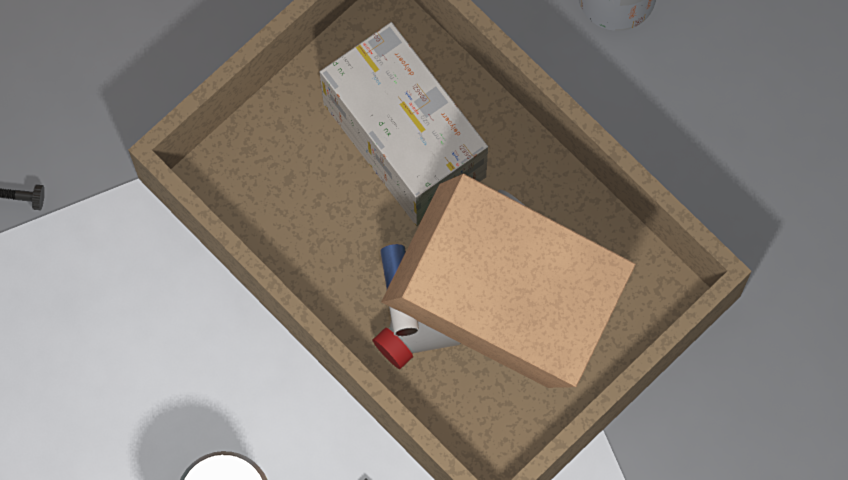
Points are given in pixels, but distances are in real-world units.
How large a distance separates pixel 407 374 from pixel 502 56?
245 millimetres

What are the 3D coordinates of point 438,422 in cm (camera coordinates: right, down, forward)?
(1.1, 13.4, 204.2)

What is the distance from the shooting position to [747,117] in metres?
2.11

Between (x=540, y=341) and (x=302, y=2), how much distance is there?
12.94 inches

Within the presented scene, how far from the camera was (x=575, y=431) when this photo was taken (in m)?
1.97

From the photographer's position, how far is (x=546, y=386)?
2004 mm

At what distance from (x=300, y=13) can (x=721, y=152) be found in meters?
0.34

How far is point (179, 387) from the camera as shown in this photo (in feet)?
6.74

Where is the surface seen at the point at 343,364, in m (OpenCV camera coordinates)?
(-0.057, 0.089, 1.980)

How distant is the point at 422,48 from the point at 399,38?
0.274ft

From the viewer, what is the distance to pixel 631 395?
2014 mm

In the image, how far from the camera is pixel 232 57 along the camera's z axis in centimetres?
204.2

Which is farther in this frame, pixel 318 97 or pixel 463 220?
pixel 318 97

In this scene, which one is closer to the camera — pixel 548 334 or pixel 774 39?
pixel 548 334

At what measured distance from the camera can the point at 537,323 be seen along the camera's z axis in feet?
6.29

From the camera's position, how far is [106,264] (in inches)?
81.81

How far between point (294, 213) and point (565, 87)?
22.9 cm

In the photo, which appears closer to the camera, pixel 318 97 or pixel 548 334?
pixel 548 334

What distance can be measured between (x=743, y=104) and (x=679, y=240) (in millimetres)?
138

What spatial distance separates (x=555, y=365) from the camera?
1.92 meters

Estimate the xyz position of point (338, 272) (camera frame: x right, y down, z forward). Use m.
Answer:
(-0.064, 0.024, 2.073)
